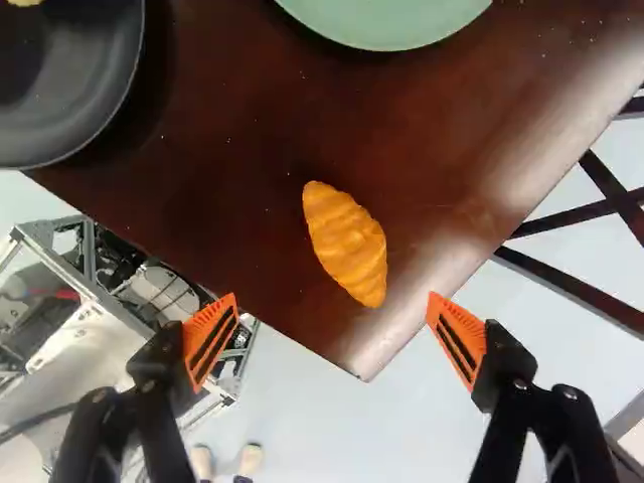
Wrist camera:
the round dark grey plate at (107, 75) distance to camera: 20 cm
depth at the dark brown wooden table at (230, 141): 22 cm
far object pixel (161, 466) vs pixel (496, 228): pixel (496, 228)
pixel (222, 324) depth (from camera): 16 cm
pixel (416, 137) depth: 24 cm
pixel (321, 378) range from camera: 124 cm
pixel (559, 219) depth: 46 cm
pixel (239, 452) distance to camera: 133 cm
